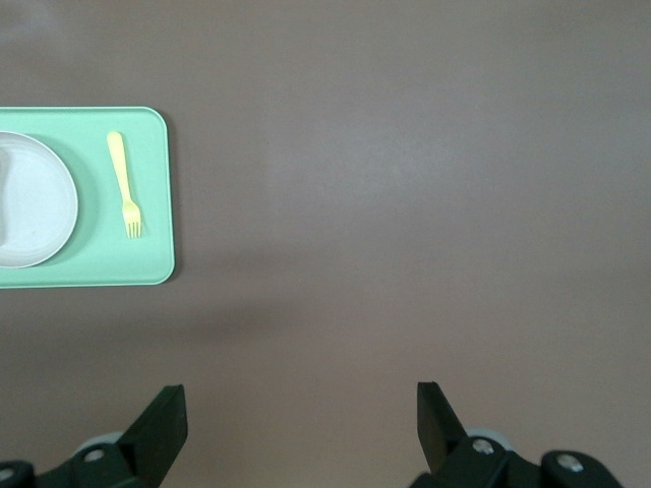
depth of the spot at (565,36): 59.5 centimeters.
the spot at (481,131) depth estimate: 60.6 centimeters.
measured depth of the spot at (519,25): 59.0 centimeters.
